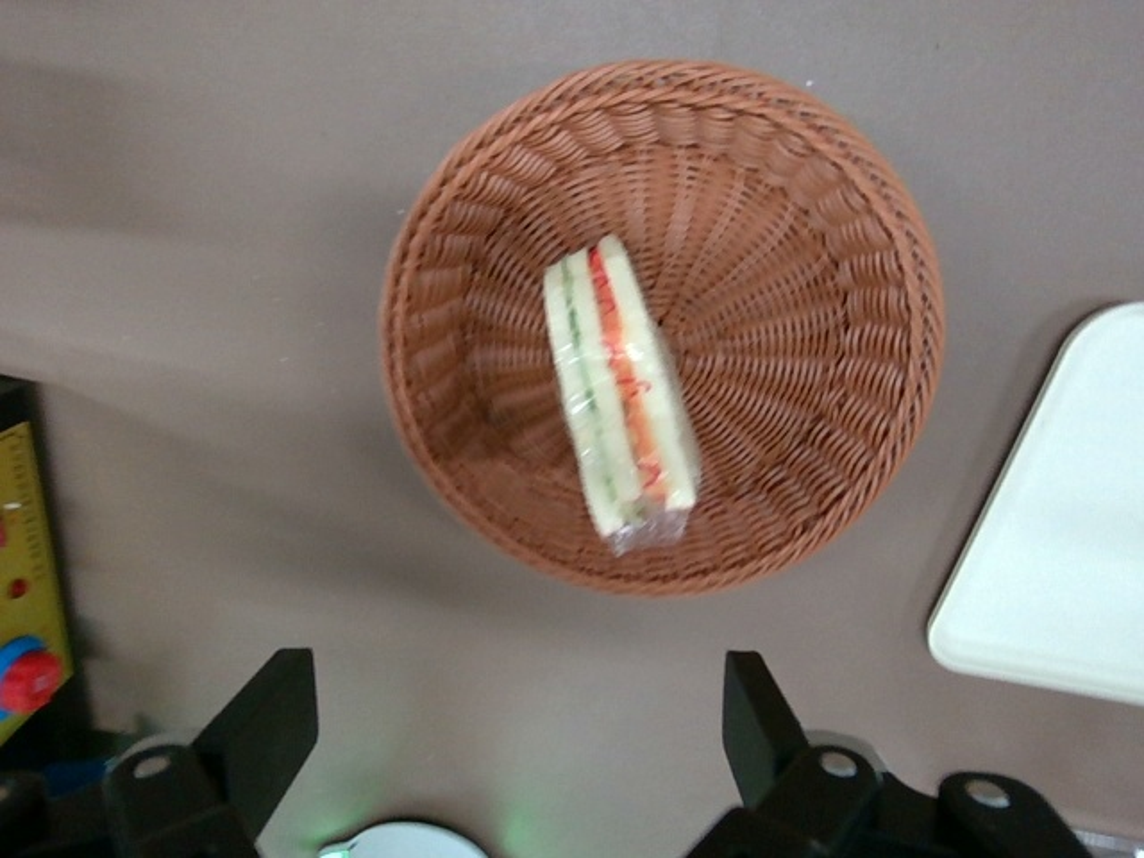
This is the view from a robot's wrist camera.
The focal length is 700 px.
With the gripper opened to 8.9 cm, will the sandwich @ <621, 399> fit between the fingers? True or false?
True.
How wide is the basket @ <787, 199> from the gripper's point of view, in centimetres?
28.4 cm.
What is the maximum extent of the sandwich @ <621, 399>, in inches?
6.2 in.
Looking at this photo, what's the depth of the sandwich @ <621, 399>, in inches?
13.1 in.
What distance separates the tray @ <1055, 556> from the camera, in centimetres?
45.4 cm.
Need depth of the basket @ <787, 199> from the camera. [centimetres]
36.4 cm.
